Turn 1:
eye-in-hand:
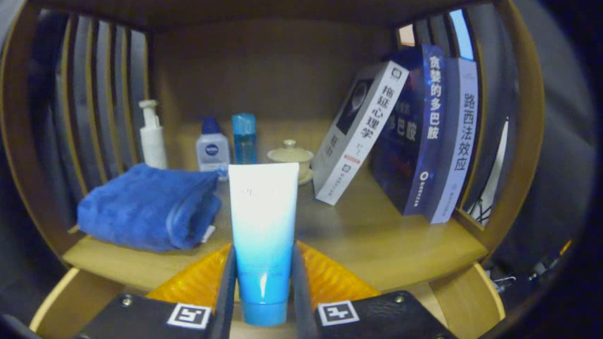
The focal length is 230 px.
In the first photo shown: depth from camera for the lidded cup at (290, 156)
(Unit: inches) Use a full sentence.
Looking through the camera, the lidded cup at (290, 156) is about 15.0 in away.
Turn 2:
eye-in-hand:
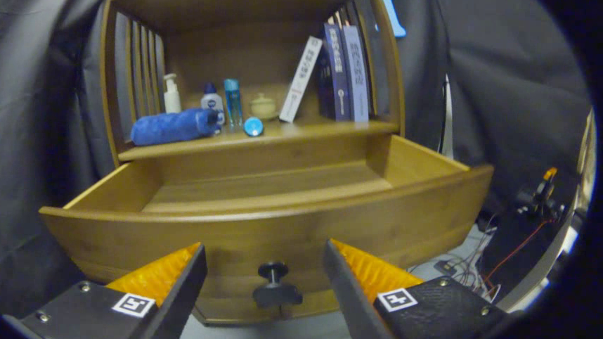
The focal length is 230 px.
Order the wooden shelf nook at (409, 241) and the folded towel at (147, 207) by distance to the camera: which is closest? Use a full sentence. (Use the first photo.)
Between the wooden shelf nook at (409, 241) and the folded towel at (147, 207), the one closer to the camera is the folded towel.
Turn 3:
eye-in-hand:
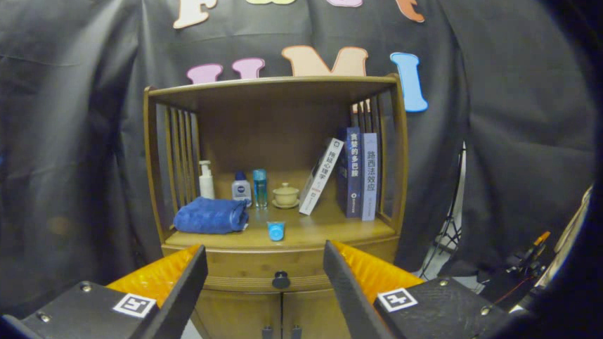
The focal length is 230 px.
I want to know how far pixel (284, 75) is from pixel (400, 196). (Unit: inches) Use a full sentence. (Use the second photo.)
Measured in 3D, the distance from pixel (284, 75) to pixel (400, 196) is 24.4 in.
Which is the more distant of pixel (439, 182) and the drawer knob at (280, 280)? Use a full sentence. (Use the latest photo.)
From the camera's viewpoint, the farther of pixel (439, 182) and the drawer knob at (280, 280) is pixel (439, 182).
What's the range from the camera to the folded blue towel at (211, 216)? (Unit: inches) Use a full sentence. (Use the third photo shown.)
Relative to the camera, the folded blue towel at (211, 216) sits at a depth of 19.6 in.
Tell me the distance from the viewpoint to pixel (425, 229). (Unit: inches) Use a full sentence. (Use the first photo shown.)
Pixel (425, 229) sits 10.6 in from the camera.
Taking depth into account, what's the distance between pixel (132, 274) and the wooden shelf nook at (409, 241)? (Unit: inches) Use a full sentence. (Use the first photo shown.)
From pixel (132, 274) to the wooden shelf nook at (409, 241) it is 12.4 in.
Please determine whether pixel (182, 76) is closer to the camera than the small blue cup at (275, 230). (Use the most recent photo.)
no
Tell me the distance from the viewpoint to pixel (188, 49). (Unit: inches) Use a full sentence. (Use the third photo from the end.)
The range from the camera to pixel (188, 49) is 14.3 in.
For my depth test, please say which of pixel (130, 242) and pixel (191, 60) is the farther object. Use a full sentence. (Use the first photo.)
Between pixel (130, 242) and pixel (191, 60), the one lying at greater depth is pixel (191, 60).
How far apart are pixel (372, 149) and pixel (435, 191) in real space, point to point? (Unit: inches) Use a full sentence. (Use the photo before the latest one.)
The distance from pixel (372, 149) to pixel (435, 191) is 12.9 in.
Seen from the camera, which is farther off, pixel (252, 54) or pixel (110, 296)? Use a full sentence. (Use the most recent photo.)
Of pixel (252, 54) and pixel (110, 296), the more distant from the viewpoint is pixel (252, 54).
